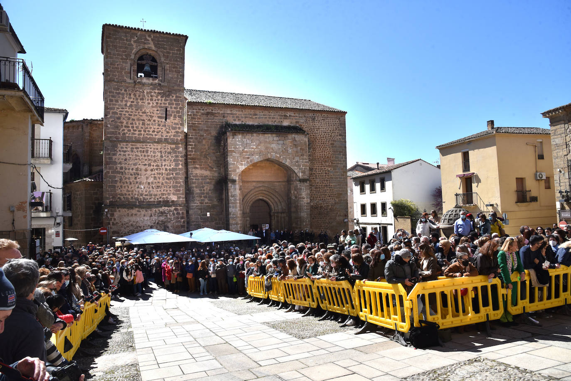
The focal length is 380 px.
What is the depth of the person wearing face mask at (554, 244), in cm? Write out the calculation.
Edges: (553, 234), (554, 253)
True span ≈ 36.3 cm
Span in pixels = sqrt((554 - 553)^2 + (253 - 234)^2) = 19 px
Distance = focal length * true span / span in pixels = 380 * 36.3 / 19 = 726.0 cm
